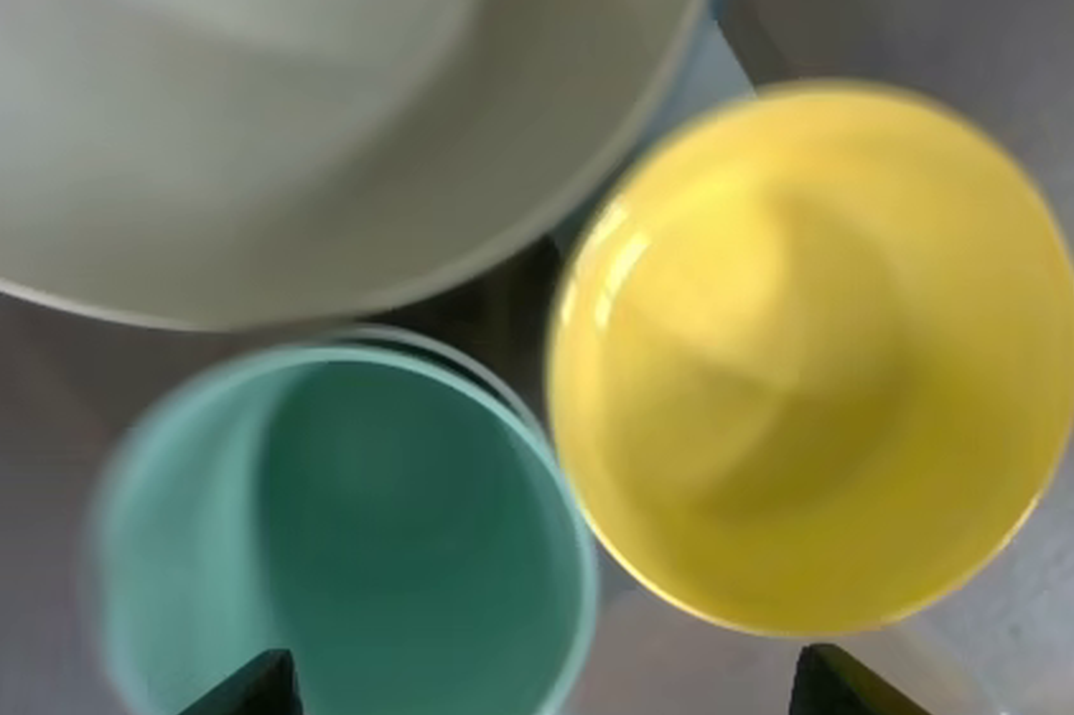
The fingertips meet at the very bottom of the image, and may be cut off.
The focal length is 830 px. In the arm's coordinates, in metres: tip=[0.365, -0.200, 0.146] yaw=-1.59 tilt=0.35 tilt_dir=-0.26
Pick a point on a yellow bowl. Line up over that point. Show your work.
Yellow bowl: pixel (818, 342)
Where the gripper would land: (511, 458)
Gap right in the image ≈ 0.081 m
Gap up in the image ≈ 0.035 m
Image right, in the arm's axes = (cos(yaw), sin(yaw)) = (cos(-1.59), sin(-1.59)) = (-0.019, -1.000)
Image up, in the arm's axes = (-sin(yaw), cos(yaw)) = (1.000, -0.019)
Move = gap right × image right + gap up × image up = 0.081 × (-0.019, -1.000) + 0.035 × (1.000, -0.019) = (0.033, -0.082) m
New position = tip + move = (0.365, -0.200) + (0.033, -0.082) = (0.398, -0.282) m
Length of the move = √(0.033² + (-0.082)²) = 0.088 m
Lined up already (within 0.02 m)? 0.088 ≥ 0.02, so no
